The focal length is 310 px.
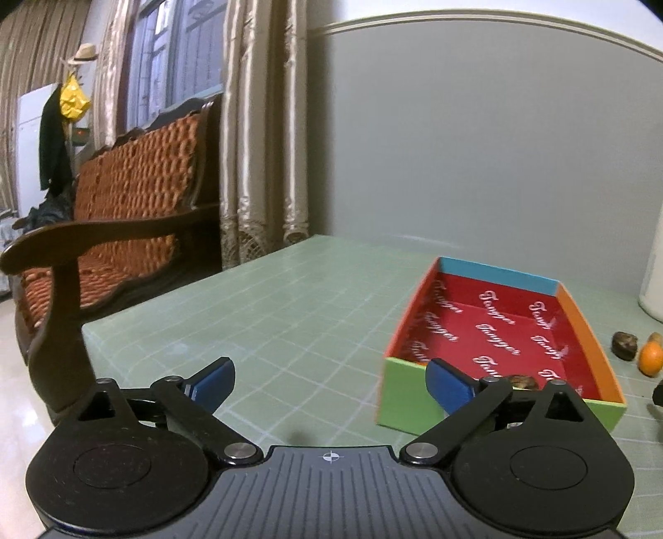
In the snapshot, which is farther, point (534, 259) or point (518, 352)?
point (534, 259)

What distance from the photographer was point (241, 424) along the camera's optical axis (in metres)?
0.180

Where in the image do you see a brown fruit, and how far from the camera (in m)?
[523, 381], 0.178 m

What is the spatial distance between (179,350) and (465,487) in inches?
10.36

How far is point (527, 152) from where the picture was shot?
44.8 cm

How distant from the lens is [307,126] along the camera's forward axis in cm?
68.0

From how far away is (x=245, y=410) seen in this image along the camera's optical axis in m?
0.193

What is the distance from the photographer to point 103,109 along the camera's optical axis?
1207 millimetres

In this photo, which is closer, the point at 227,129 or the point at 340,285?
the point at 340,285

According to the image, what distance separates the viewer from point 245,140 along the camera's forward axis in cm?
59.1

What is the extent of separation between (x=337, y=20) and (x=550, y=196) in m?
0.624

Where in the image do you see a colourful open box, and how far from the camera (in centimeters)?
(576, 327), 22.1 centimeters

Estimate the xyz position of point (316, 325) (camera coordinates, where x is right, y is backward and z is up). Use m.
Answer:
(-0.014, -0.311, -0.039)

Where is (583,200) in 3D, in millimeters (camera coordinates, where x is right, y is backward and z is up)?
(465, -412, 158)

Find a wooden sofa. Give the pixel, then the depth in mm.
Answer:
[124, 207], 926 mm

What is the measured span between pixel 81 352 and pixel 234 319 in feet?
1.508

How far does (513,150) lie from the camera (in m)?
0.463

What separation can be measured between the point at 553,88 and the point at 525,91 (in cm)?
6.1

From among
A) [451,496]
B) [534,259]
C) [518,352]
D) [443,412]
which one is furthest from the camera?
[534,259]

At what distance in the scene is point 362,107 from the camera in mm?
595
